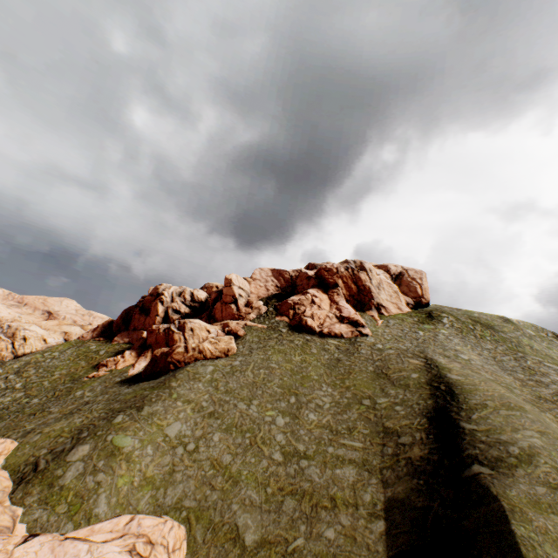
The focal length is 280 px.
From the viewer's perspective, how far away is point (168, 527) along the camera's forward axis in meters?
15.2

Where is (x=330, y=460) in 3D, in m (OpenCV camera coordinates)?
(3.75, 13.15, 20.19)

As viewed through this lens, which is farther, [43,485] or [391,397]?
[391,397]

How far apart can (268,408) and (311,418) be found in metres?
4.17

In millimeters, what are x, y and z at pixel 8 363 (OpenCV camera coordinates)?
(-41299, 12835, 42562)

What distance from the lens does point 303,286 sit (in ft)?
176

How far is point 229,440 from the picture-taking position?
22391 mm

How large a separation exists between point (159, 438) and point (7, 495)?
8.49 meters

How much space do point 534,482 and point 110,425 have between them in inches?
1070

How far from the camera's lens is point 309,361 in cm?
3500

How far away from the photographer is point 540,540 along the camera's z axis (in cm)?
1035

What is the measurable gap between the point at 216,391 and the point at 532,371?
126ft

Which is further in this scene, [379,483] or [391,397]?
[391,397]

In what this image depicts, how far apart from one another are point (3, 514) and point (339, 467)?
733 inches

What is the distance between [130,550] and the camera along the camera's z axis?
1261cm

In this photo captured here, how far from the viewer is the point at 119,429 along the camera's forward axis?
21.8 m

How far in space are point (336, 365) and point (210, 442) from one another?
17.9m

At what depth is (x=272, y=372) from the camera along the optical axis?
32.0 m

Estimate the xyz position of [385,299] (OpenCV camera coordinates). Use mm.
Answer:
(20540, 3940, 53656)

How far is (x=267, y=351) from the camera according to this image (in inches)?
1438

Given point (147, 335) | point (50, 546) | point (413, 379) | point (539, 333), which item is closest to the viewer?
point (50, 546)

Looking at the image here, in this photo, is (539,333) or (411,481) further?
(539,333)

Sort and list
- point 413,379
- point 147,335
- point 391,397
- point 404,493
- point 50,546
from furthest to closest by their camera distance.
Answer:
point 147,335 → point 413,379 → point 391,397 → point 404,493 → point 50,546
